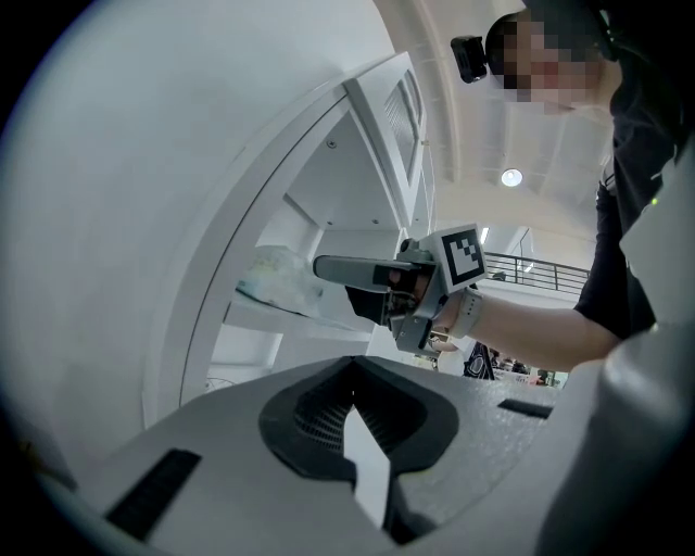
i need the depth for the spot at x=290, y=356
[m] 0.362 meters
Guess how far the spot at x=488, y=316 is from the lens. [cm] 16.0 centimeters
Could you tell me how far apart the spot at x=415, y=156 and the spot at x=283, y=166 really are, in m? 0.418 meters
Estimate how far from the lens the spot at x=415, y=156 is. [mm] 361 millimeters
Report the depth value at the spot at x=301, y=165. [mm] 113 millimeters
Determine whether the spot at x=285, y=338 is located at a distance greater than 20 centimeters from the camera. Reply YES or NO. YES
